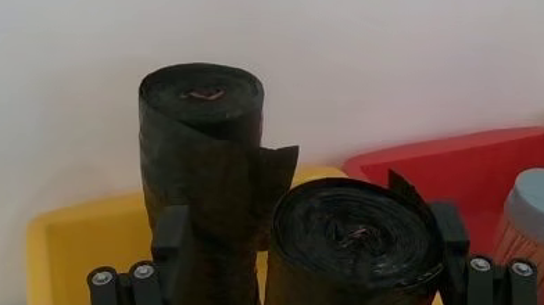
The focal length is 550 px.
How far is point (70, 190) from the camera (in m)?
0.307
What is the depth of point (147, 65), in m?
0.286
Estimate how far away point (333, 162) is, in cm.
38.0
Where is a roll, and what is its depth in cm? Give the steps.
Location: (355, 244)
Endpoints: (269, 257), (441, 261)
Apparent size = √((441 − 269)² + (261 − 257)²) = 172 px
True size ≈ 4.9 cm
Depth = focal length × true size ÷ apparent size = 550 × 4.9 ÷ 172 = 15.7 cm
